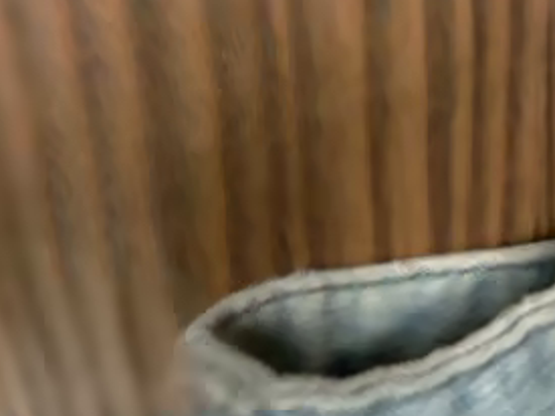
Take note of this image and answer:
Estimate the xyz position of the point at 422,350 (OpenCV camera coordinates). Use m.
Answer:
(0.024, 0.023, 0.104)

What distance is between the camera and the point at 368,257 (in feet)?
0.323

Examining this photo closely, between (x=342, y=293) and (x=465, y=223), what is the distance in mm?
21

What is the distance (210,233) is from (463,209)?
0.122 ft

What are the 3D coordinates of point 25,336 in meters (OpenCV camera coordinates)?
(-0.039, 0.020, 0.102)

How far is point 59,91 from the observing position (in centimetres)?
8.7

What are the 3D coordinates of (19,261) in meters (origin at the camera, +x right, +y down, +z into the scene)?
(-0.038, 0.008, 0.097)

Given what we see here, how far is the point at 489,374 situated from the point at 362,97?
48 mm

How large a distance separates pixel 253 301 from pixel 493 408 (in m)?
0.043

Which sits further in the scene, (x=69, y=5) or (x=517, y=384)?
(x=517, y=384)

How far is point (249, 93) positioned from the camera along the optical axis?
0.288ft

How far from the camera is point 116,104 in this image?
8.8 centimetres

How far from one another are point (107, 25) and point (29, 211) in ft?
0.094

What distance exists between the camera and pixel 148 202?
0.094 meters

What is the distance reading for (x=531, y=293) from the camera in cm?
10.0

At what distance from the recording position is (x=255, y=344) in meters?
0.103

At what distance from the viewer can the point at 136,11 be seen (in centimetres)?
8.3

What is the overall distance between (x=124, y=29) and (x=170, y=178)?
2.0cm

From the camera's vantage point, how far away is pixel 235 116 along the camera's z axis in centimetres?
8.9
